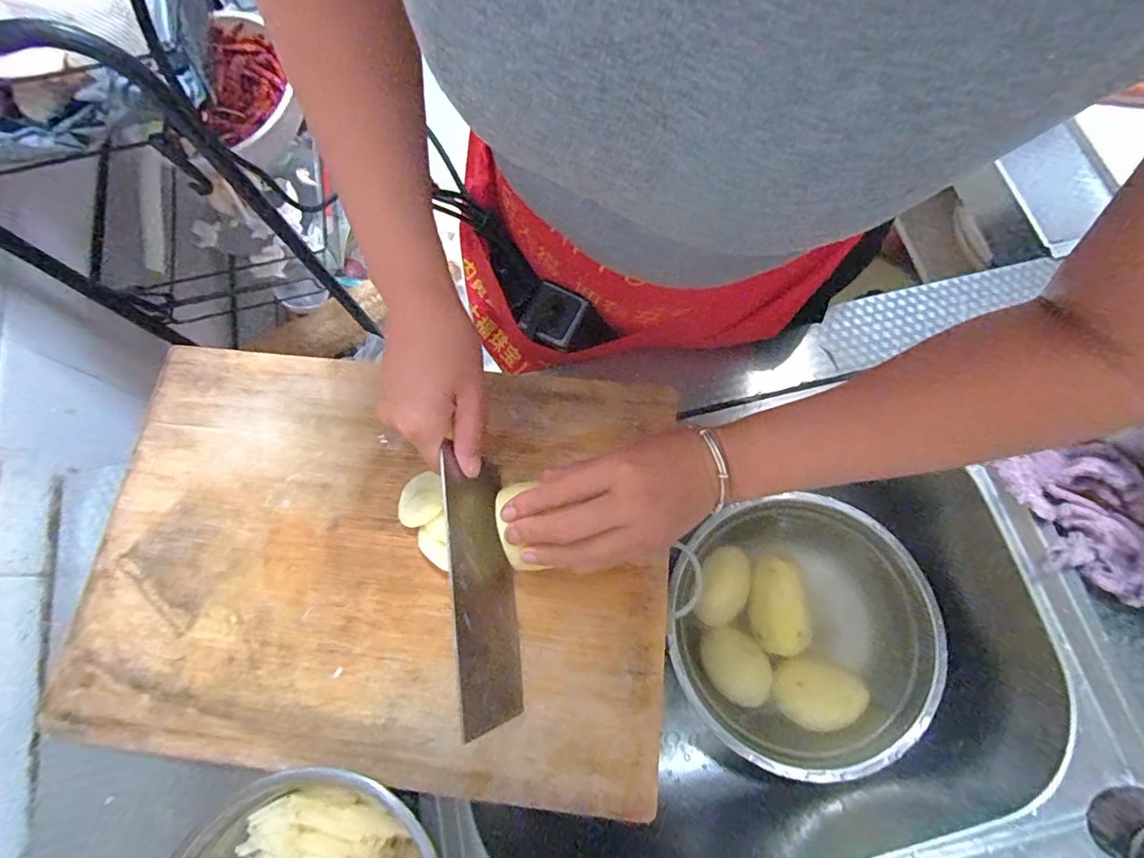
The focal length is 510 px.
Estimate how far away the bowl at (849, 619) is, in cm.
52.0
